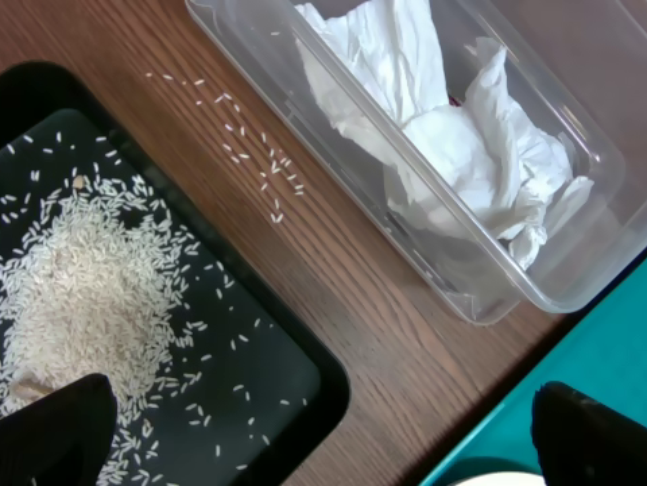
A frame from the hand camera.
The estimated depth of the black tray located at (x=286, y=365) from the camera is 283 mm.
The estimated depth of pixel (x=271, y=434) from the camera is 276 mm.
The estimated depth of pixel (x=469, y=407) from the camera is 300 mm.
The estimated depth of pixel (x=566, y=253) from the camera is 287 mm.
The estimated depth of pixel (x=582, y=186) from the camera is 303 mm.
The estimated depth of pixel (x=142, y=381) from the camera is 267 mm.
